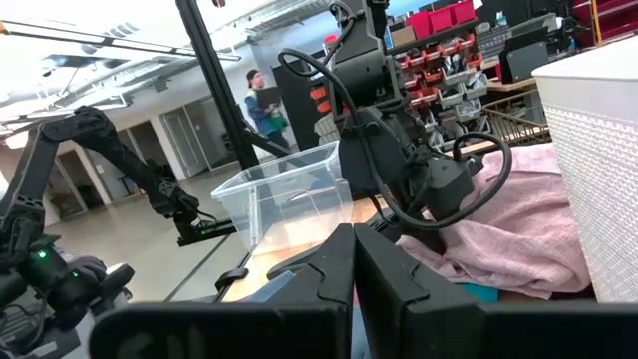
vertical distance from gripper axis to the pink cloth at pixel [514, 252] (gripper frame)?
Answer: Roughly 0.116 meters down.
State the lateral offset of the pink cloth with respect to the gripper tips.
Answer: 0.177 meters right to line up with the pink cloth.
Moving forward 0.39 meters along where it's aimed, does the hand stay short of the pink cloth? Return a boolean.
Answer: False
